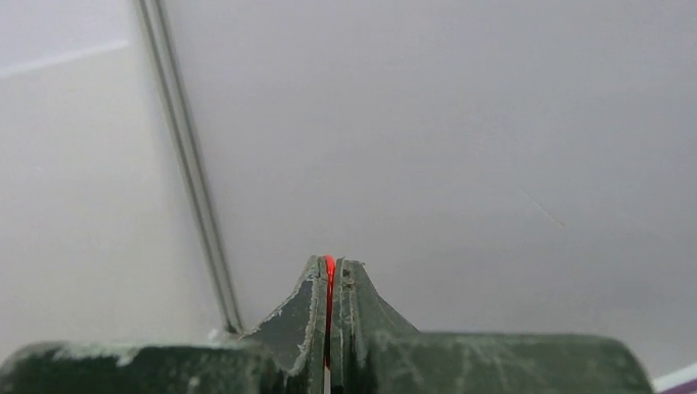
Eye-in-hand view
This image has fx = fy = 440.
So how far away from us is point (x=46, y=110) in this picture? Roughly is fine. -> 52 centimeters
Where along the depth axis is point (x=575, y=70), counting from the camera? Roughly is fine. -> 54 centimeters
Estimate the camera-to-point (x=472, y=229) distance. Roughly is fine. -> 67 centimeters
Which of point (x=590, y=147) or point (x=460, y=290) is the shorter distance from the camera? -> Point (x=590, y=147)
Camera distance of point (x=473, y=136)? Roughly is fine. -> 61 centimeters
